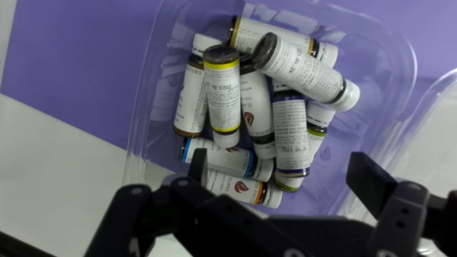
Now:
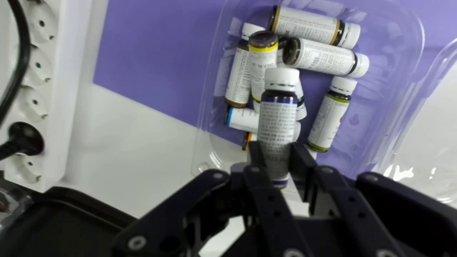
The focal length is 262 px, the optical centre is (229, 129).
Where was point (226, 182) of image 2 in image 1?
on the gripper
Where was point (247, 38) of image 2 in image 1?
[199, 52]
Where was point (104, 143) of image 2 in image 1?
[18, 171]
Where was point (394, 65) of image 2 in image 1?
[377, 97]
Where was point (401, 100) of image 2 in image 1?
[383, 138]
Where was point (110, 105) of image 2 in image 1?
[25, 124]
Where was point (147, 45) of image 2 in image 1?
[72, 52]
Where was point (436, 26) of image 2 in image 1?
[427, 55]
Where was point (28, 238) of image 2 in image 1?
out of view
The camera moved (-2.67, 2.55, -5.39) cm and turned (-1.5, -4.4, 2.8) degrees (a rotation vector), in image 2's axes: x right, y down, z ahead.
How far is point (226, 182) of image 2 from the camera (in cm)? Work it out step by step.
In image 1: it moves with the camera, so can't triangulate
Estimated depth ≈ 11.7 cm
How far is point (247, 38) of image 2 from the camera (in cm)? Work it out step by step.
In image 1: (199, 52)
Lens distortion: small
Corrected for the turn = (199, 52) rotated by (1.5, 4.4, -2.8) degrees = (215, 46)
Parallax in x = 215 - 247 = -32 px
Pixels from centre = 215 - 229 = -14 px
Depth = (focal length × move right - pixels from centre × move ahead) / parallax = (262 × (-2.67) - (-14) × (-5.39)) / (-32) = (-699.54 - 75.46) / (-32) = -775 / (-32) = 24.2 cm
